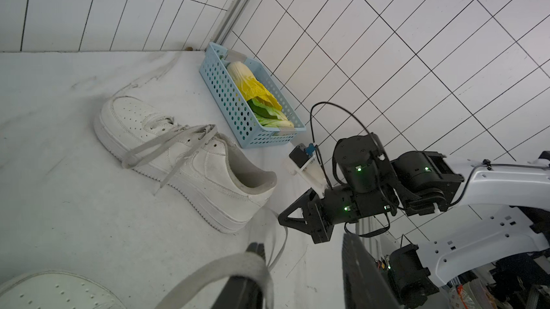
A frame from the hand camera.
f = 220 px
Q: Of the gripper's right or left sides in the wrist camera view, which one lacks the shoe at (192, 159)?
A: right
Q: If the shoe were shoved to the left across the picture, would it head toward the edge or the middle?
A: the edge
